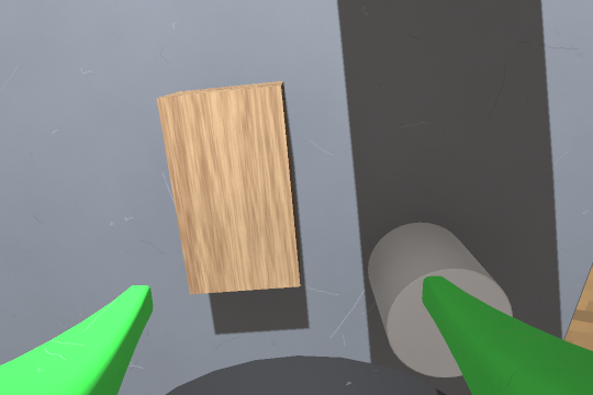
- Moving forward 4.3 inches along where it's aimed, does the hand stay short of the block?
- No
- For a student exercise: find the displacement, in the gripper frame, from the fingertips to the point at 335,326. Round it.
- In the tool frame, the point at 335,326 is offset from the fingertips by 1 inch right, 3 inches down and 4 inches forward.
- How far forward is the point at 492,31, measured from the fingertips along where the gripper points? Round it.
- The gripper's remaining advance to be level with the point at 492,31 is 4 inches.
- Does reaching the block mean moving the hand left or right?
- From the hand's current position, the block is to the left.
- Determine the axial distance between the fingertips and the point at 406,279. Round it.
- Looking down the gripper's axis, the fingertips are behind the point at 406,279 by 2 inches.
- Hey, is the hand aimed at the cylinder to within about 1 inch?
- No
